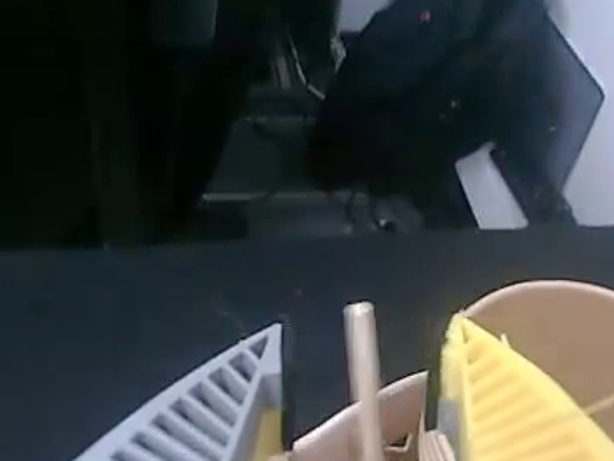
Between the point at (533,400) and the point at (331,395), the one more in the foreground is the point at (533,400).
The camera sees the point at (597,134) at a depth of forty-one inches.
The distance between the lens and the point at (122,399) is fifteen inches.
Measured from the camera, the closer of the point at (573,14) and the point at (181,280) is the point at (181,280).
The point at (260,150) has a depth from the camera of fifty-seven inches.
